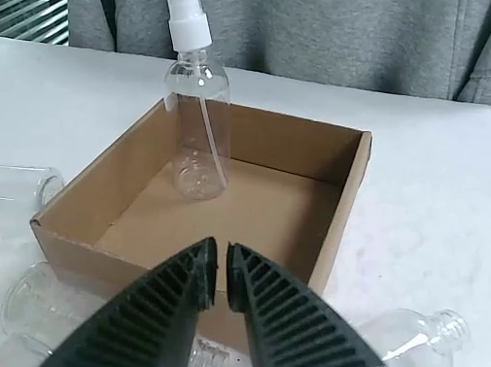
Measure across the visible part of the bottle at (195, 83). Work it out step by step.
Physical span ≈ 3.8 cm
Endpoints: (165, 84), (228, 82)
Span in pixels = √((228 − 165)² + (84 − 82)²) = 63 px
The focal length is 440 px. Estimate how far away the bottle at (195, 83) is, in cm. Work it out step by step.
Distance from the camera = focal length × physical span ÷ span in pixels = 440 × 3.8 ÷ 63 = 26.5 cm
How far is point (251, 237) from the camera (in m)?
0.284
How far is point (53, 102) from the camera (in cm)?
42.3
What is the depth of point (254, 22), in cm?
42.6
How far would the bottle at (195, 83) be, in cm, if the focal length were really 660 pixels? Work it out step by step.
Distance from the camera = focal length × physical span ÷ span in pixels = 660 × 3.8 ÷ 63 = 39.8 cm
